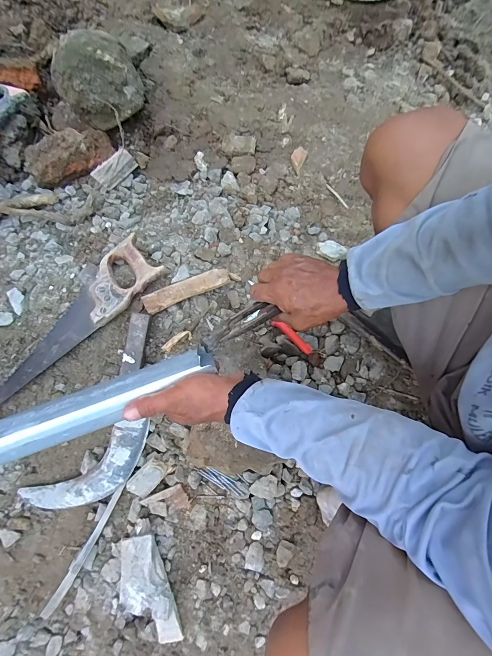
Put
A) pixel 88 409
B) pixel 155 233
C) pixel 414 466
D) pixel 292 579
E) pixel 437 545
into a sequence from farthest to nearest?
pixel 155 233, pixel 292 579, pixel 88 409, pixel 414 466, pixel 437 545

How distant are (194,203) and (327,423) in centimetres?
59.4

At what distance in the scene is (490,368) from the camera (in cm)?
29.3

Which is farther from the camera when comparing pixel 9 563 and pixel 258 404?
pixel 9 563

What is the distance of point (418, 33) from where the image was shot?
0.849m

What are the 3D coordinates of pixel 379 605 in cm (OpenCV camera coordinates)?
(9.1, 19.0, 22.8)

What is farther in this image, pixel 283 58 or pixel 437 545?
pixel 283 58

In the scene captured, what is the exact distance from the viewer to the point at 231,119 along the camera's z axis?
2.613ft

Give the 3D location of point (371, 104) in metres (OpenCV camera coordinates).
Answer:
(0.303, -0.538, 0.801)

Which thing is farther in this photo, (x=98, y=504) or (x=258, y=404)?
(x=98, y=504)

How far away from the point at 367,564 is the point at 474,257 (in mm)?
269

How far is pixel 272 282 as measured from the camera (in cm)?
40.6

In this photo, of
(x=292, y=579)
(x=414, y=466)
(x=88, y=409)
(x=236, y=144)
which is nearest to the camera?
(x=414, y=466)

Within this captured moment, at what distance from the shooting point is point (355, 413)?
31.2 centimetres

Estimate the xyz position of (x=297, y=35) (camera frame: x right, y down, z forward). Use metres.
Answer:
(0.135, -0.762, 0.865)

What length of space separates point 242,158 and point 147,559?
81.7 centimetres

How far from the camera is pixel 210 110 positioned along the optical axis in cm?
80.6

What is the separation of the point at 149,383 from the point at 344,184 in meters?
0.652

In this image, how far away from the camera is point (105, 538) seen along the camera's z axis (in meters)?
0.555

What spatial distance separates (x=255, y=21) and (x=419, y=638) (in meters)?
1.207

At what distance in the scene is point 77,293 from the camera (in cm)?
61.4

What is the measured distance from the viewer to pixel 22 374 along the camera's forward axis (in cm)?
55.0

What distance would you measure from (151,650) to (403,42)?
1.377 meters
